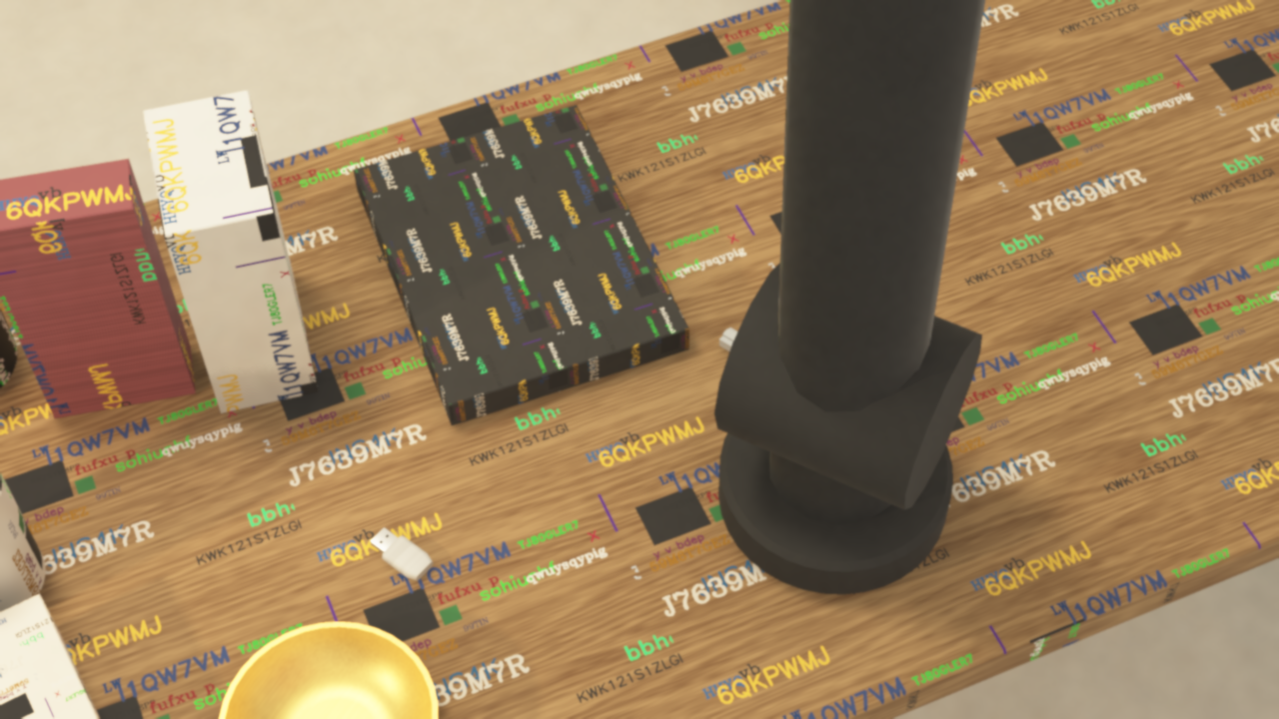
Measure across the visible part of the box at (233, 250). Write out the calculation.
Physical span ≈ 6.3 cm
Endpoints: (173, 265), (283, 238)
Span in the image = √((283 - 173)² + (265 - 238)²) = 113 px
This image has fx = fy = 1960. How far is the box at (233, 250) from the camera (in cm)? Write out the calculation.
Depth = focal length × physical span / span in the image = 1960 × 6.3 / 113 = 109.3 cm
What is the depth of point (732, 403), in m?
1.052
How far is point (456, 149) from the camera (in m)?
1.303
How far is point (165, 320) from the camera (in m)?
1.154
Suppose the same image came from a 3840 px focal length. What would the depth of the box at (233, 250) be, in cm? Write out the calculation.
Depth = focal length × physical span / span in the image = 3840 × 6.3 / 113 = 214.1 cm
